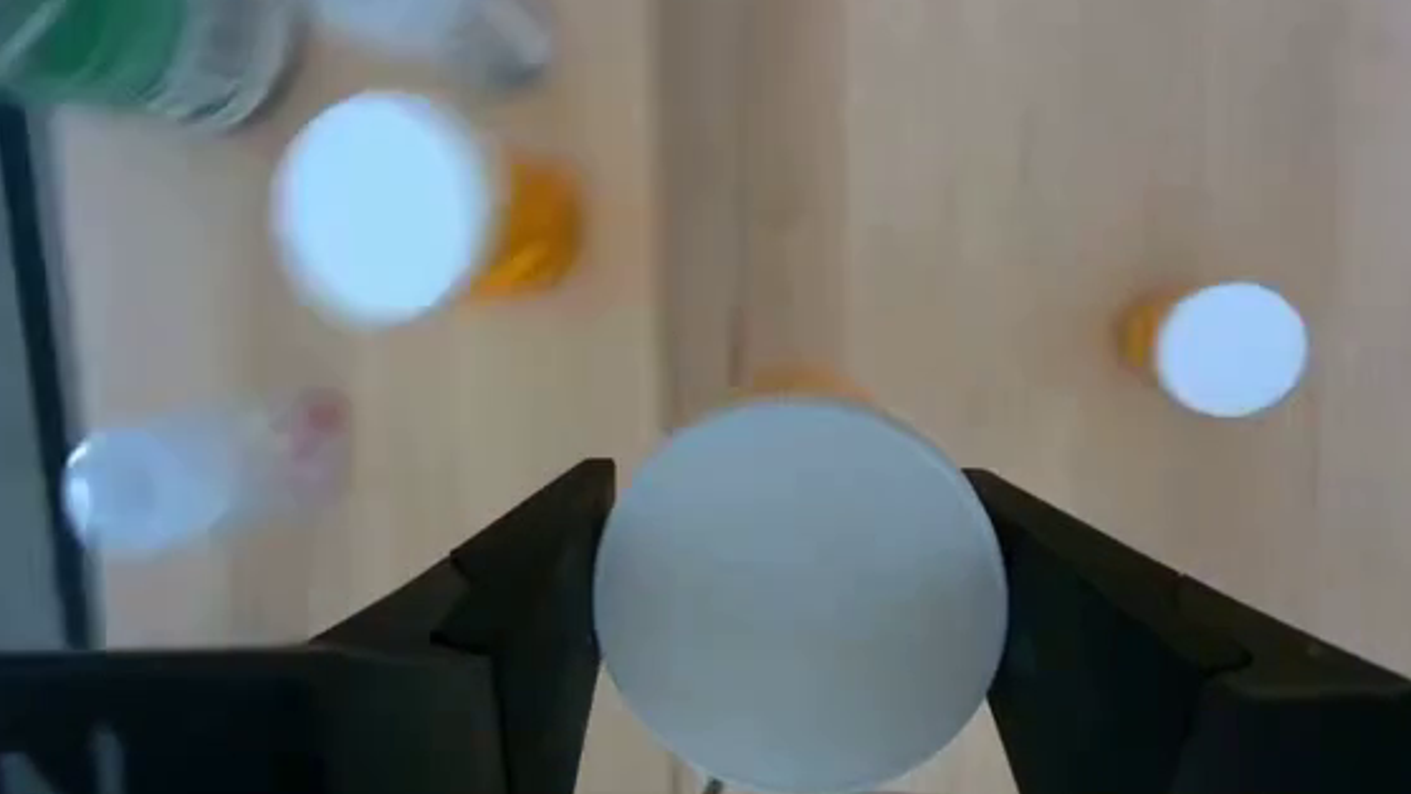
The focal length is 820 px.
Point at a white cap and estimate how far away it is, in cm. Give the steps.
Position in the image: (1232, 340)
Opposite edges: (1231, 284), (1231, 415)
Size in pixels = 415 − 284 = 131 px
Real size ≈ 4.2 cm
Depth = focal length × real size / size in pixels = 820 × 4.2 / 131 = 26.3 cm
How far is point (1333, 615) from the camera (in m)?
0.319
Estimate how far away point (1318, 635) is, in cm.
32.1
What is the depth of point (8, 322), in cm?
122.1
